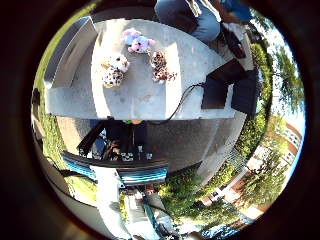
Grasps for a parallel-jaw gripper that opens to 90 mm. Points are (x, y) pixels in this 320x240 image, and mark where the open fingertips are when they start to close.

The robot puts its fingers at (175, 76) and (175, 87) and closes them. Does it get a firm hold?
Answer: No

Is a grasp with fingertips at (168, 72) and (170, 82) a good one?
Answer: Yes

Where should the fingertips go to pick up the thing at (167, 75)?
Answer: [[160, 84], [168, 70]]

